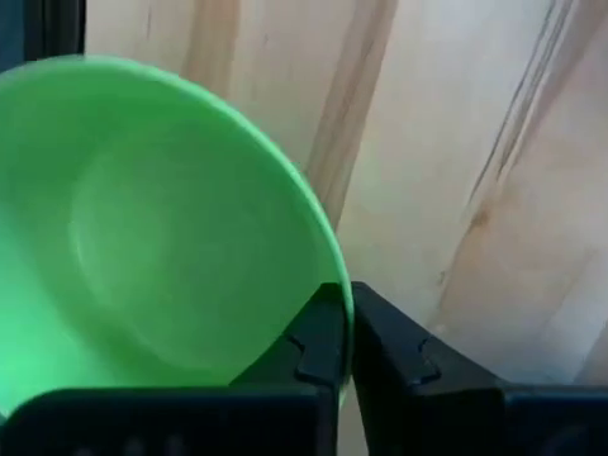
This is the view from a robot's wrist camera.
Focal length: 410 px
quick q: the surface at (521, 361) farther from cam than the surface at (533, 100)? yep
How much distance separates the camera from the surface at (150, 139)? 11.8 cm
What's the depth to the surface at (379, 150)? 11.9 cm
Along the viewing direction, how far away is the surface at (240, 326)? 13.1 cm
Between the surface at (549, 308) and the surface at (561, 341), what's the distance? 1.2 cm
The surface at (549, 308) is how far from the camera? 12.3 cm
